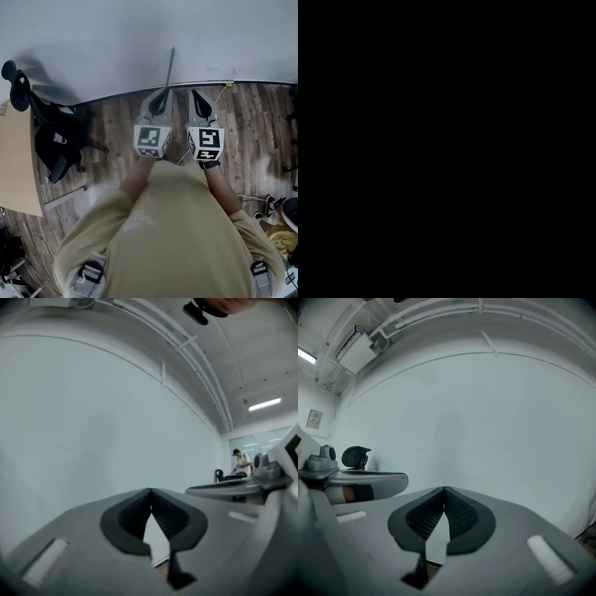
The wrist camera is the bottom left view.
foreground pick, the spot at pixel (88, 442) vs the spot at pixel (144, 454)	spot at pixel (88, 442)
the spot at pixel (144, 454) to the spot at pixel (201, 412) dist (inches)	80.8
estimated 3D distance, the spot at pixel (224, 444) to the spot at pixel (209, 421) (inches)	71.7
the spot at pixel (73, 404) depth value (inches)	15.6
